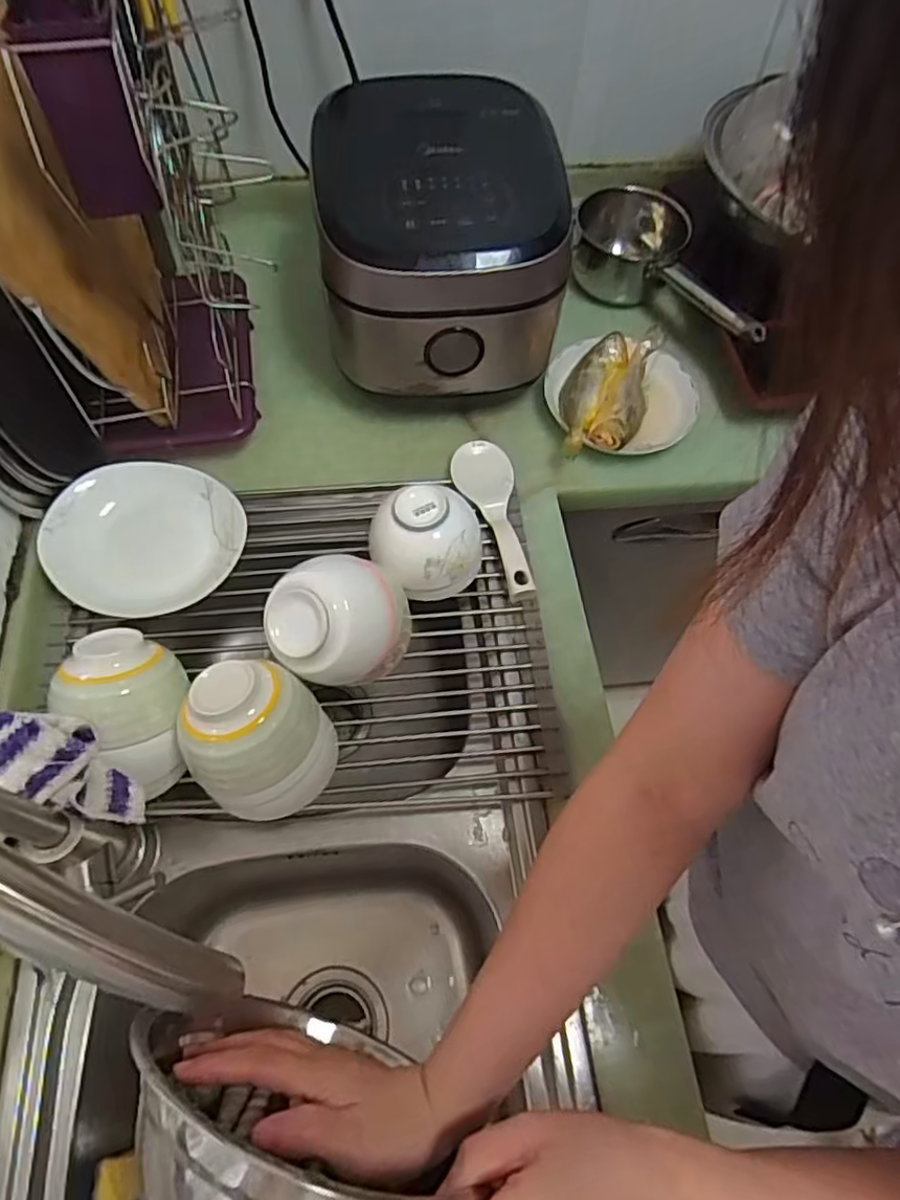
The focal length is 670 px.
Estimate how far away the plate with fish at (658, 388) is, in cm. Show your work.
Opposite edges: (543, 396), (699, 396)
Actual size ≈ 18.5 cm
Size in the image = 699 − 543 = 156 px
Distance = focal length × actual size / size in the image = 670 × 18.5 / 156 = 79.5 cm
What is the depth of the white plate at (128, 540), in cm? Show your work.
Opposite edges: (35, 540), (246, 540)
Actual size ≈ 21.2 cm
Size in the image = 246 − 35 = 211 px
Distance = focal length × actual size / size in the image = 670 × 21.2 / 211 = 67.3 cm
